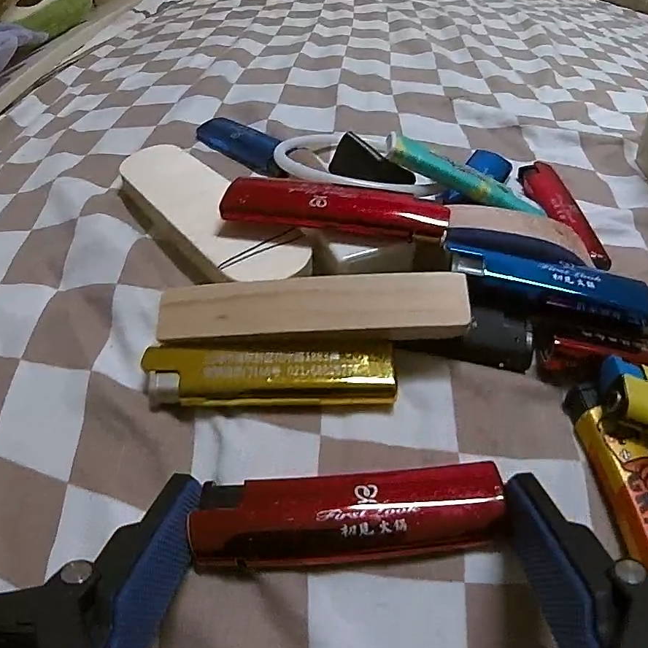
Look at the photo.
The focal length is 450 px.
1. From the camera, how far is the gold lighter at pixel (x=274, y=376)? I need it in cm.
12.8 centimeters
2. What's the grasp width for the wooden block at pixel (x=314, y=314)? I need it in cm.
2.0 centimeters
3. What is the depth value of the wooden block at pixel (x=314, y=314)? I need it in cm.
13.0 centimeters
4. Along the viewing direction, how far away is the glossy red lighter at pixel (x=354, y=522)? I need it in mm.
103 millimeters
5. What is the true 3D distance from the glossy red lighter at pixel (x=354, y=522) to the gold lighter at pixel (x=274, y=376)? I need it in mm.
48 millimeters
